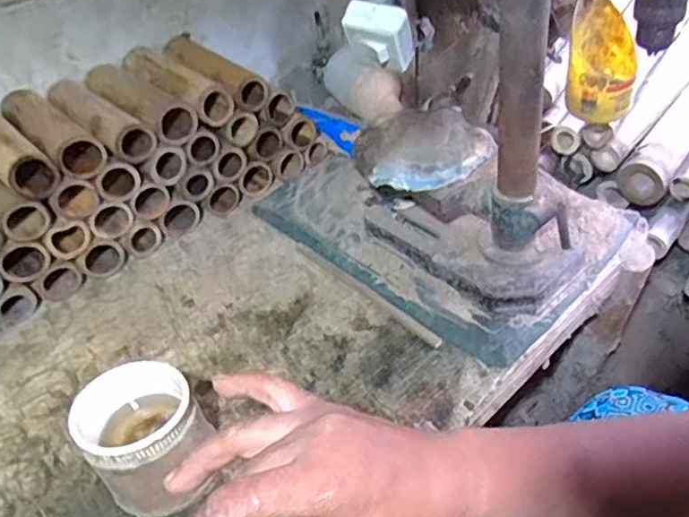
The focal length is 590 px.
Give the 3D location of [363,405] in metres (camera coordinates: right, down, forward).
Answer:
(0.023, 0.163, 0.648)

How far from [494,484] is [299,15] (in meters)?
0.97

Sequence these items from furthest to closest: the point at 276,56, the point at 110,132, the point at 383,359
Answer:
the point at 276,56 → the point at 110,132 → the point at 383,359

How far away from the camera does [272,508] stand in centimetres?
25.0

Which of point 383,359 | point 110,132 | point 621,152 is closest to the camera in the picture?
point 383,359

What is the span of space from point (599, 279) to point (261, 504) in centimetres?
60.9

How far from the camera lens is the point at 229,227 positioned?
911mm

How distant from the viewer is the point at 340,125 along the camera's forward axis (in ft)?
3.36

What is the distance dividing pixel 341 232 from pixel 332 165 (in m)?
0.16

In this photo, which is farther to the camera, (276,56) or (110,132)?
(276,56)

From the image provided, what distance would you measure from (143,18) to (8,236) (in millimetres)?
370

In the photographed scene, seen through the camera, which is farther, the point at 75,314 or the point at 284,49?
the point at 284,49

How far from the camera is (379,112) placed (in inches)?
40.16

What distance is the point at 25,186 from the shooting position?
0.74 m

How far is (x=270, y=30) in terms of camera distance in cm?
105.9

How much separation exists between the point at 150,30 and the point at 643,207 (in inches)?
31.46

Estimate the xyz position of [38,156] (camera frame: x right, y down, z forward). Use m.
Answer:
(-0.338, -0.113, 0.733)

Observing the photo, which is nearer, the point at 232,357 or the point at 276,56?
the point at 232,357

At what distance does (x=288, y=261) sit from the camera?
0.84 m

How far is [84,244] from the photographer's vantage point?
0.82 meters

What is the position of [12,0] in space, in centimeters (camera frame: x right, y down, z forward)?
(-40.4, -31.8, 82.6)

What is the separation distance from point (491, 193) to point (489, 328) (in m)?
0.16

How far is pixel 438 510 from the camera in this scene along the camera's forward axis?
0.27 metres
